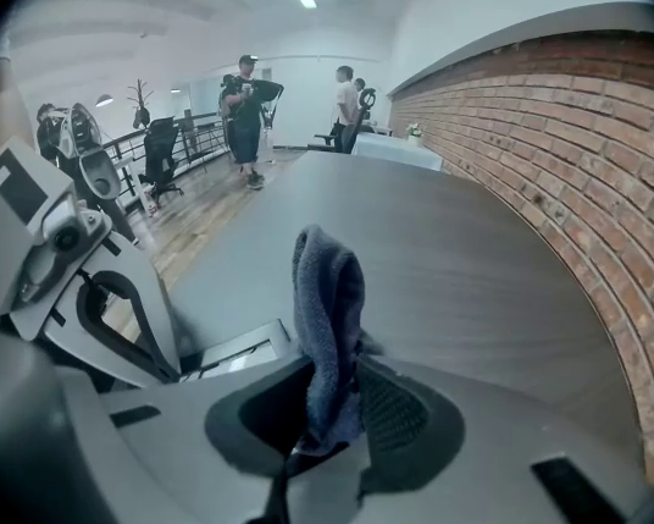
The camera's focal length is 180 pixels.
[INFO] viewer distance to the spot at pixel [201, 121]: 2823 millimetres
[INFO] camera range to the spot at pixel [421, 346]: 156 millimetres
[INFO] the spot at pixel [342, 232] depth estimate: 282 millimetres
